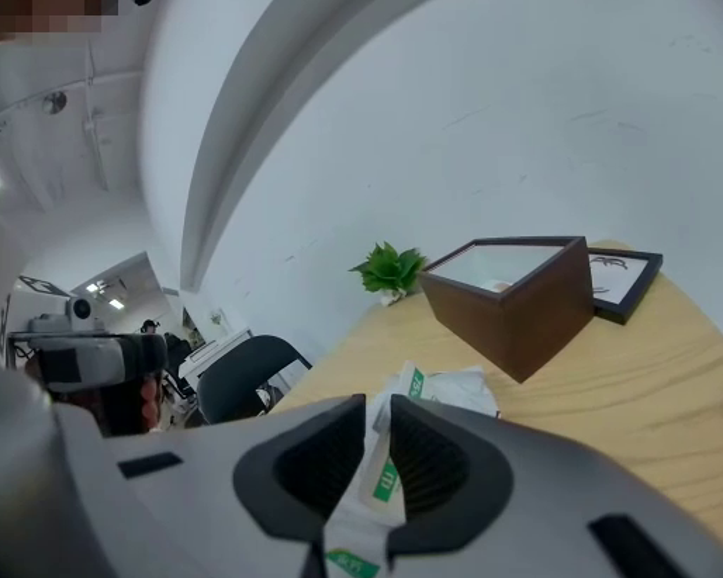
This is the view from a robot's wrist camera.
Tell me if the spot at (x=384, y=258) is farther away than the spot at (x=436, y=319). (yes/no)
yes

Tell me if the spot at (x=311, y=442) is farther away than the spot at (x=329, y=229). (yes/no)
no

Tell me if the spot at (x=346, y=283) is farther away than the spot at (x=258, y=276). (yes/no)
no

Depth of the spot at (x=221, y=298) from the viewer?
1.654 m

How much is the distance from the spot at (x=346, y=283) to the spot at (x=384, y=258)?
0.210 m

